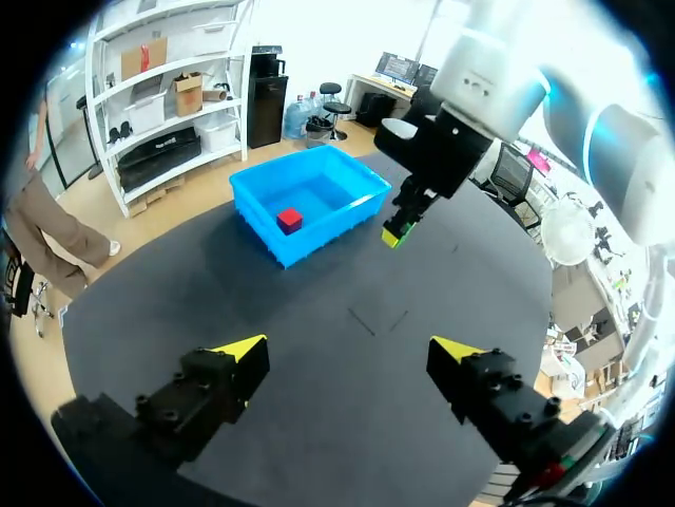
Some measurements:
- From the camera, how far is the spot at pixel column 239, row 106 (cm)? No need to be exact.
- 122 cm from the camera.
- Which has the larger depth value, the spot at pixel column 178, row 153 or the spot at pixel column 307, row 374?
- The spot at pixel column 178, row 153 is the more distant one.
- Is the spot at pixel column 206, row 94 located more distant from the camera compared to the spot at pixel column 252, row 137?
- no
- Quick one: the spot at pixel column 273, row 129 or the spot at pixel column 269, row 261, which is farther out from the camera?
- The farther one is the spot at pixel column 273, row 129.
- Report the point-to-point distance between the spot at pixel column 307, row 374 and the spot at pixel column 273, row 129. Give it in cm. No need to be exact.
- About 206 cm.
